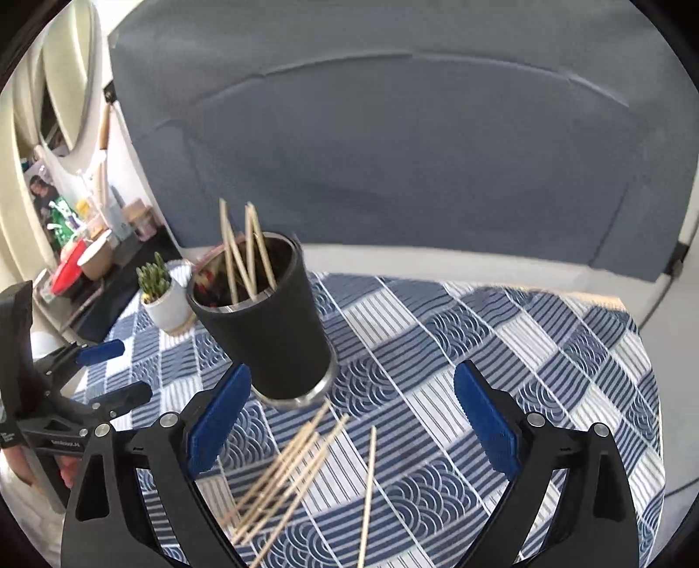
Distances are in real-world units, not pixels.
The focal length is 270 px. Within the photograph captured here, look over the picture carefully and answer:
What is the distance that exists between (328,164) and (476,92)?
0.237 m

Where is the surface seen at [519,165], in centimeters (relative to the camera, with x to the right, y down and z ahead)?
(23.7, -17.5, 28.9)

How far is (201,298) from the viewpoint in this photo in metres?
0.211

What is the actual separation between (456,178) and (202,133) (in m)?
0.424

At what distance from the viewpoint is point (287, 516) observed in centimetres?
19.1

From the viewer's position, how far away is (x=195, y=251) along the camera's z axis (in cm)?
59.5

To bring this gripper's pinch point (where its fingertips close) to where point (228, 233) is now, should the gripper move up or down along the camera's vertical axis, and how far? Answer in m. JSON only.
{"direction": "up", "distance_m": 0.091}

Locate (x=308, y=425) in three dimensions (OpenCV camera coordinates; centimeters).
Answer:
(-4.4, 14.6, 26.4)

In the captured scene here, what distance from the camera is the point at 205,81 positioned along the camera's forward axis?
28.5 centimetres

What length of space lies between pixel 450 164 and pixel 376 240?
182 mm

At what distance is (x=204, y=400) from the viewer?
7.9cm

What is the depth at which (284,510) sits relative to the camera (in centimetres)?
19.7

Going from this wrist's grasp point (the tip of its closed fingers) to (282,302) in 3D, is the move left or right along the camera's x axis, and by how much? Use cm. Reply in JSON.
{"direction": "left", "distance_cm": 5.0}

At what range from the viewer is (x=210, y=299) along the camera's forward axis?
0.228m

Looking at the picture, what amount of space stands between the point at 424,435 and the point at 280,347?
0.565ft

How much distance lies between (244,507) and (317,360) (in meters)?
0.188

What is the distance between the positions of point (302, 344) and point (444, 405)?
0.548ft

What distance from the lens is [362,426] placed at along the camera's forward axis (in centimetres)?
26.0

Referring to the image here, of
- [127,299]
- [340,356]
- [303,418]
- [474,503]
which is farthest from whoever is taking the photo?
[127,299]

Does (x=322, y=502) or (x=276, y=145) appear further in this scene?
(x=276, y=145)

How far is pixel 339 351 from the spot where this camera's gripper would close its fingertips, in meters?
0.208

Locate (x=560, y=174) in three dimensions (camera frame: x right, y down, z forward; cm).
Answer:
(30.7, -16.8, 27.2)

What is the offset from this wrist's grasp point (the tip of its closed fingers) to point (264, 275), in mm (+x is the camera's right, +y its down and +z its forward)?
(-83, -52, 124)

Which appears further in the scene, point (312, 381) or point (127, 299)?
point (127, 299)

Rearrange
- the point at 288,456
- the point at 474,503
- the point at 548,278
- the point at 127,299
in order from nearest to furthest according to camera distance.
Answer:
the point at 474,503
the point at 288,456
the point at 548,278
the point at 127,299

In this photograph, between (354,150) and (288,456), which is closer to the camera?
(288,456)

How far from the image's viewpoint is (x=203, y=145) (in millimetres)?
377
